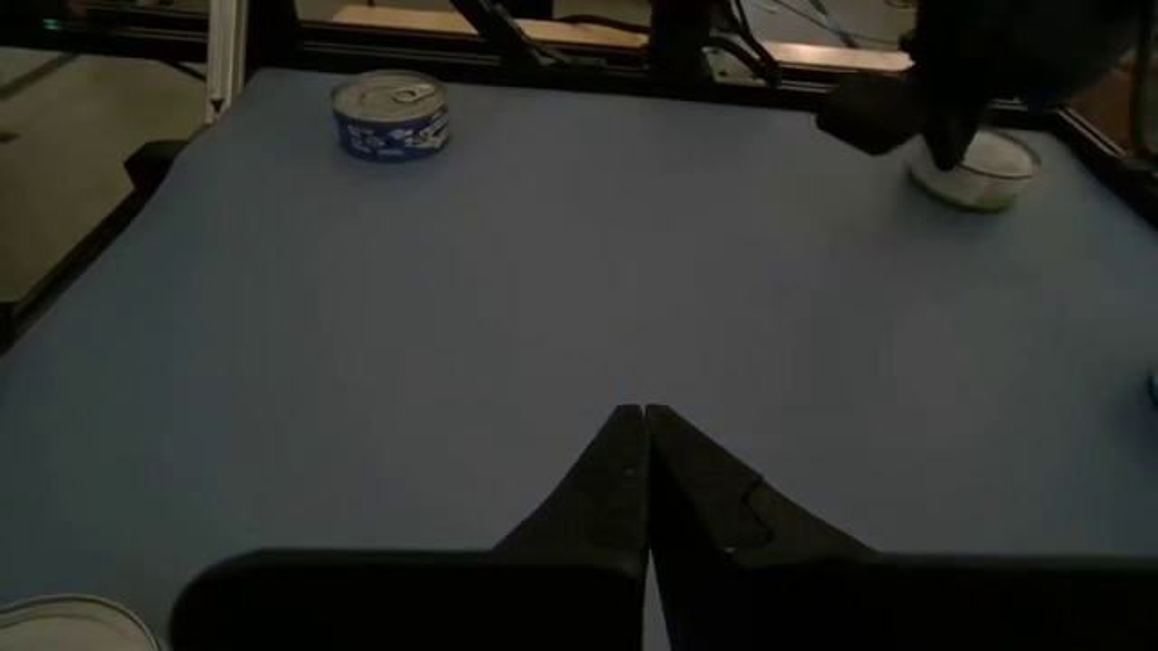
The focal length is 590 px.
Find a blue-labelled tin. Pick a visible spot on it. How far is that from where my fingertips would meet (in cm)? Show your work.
Where the fingertips would meet: pixel (641, 429), depth ≈ 10.9 cm
Blue-labelled tin: pixel (391, 116), depth ≈ 41.6 cm
Forward = object depth - fingertip depth = 41.6 - 10.9 = 30.7 cm
Right of the fingertips ≈ -14.6 cm
Down from the fingertips ≈ -16.8 cm
Distance = sqrt(forward^2 + right^2 + down^2) = sqrt(30.7^2 + (-14.6)^2 + (-16.8)^2) = 37.9 cm
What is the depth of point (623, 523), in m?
0.064
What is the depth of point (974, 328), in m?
0.351
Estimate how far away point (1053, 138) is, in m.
0.542
